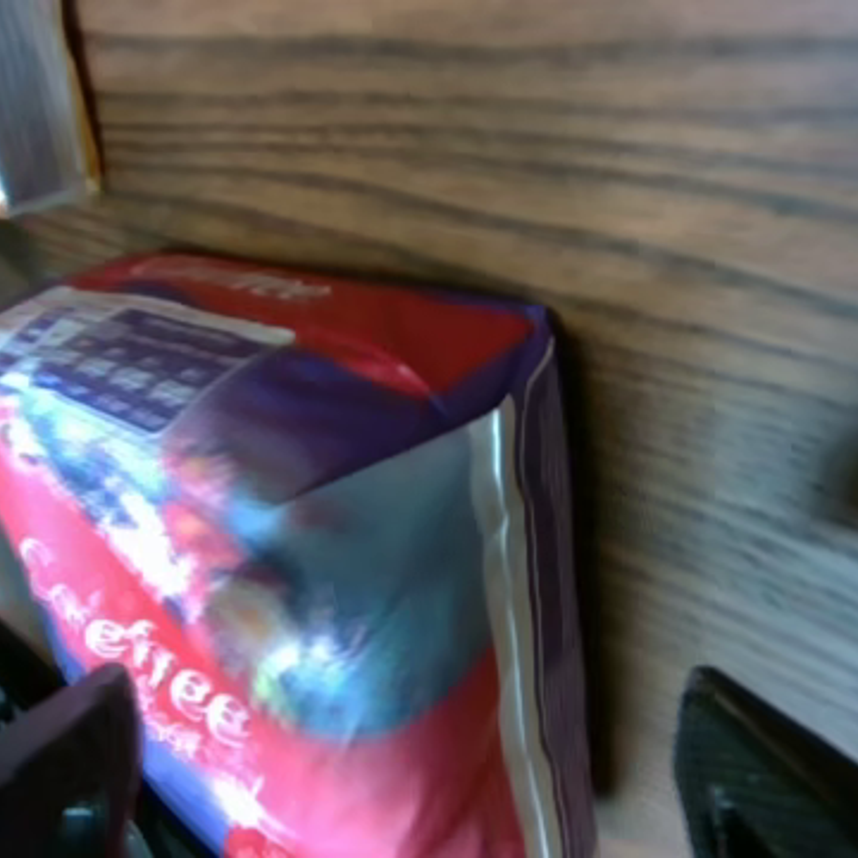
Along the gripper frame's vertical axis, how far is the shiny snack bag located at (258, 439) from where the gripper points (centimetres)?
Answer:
You'd move 3.2 cm up.
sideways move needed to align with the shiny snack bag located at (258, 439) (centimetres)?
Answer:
1.7 cm to the left, approximately.
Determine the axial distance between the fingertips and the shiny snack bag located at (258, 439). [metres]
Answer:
Estimated 0.010 m.
